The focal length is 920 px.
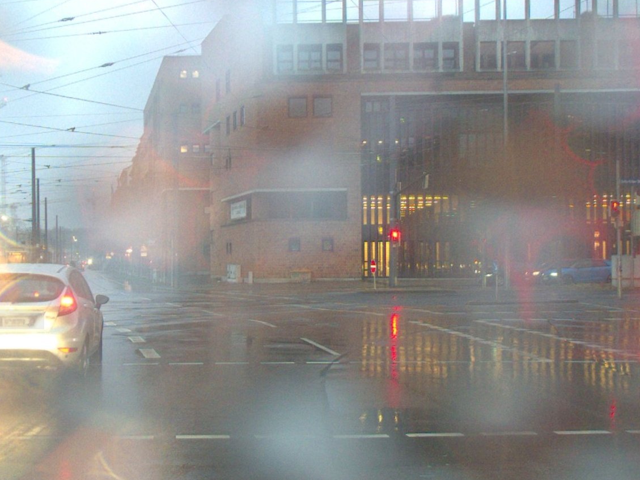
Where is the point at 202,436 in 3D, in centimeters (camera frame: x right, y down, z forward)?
(-102, 163, 790)

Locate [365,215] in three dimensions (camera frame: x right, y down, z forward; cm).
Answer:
(332, -171, 6682)

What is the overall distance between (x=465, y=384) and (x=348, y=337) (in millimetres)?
24397

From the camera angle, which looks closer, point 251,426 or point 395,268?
point 251,426

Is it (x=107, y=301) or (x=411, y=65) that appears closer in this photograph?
(x=107, y=301)

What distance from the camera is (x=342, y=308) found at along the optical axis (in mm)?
30043

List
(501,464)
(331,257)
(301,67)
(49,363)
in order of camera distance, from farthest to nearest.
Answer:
1. (301,67)
2. (331,257)
3. (501,464)
4. (49,363)

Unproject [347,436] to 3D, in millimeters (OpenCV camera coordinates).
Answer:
(242, 1636, 8012)

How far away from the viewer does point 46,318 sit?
413 inches

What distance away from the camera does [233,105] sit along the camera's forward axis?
73.9 metres

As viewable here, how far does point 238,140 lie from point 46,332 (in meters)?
62.1

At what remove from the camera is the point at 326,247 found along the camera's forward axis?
222ft

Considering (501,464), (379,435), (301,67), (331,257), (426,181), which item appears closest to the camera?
(379,435)

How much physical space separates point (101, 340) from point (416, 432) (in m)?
4.25

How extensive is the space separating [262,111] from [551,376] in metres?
32.5

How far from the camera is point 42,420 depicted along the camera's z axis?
10.4 m

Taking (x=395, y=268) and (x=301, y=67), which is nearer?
(x=395, y=268)

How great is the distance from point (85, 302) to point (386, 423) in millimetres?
4088

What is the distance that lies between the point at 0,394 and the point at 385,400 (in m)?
4.39

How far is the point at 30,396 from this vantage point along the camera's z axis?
10375mm

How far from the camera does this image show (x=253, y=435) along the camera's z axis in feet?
25.9

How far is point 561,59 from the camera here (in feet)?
237

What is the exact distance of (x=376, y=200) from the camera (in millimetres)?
67137
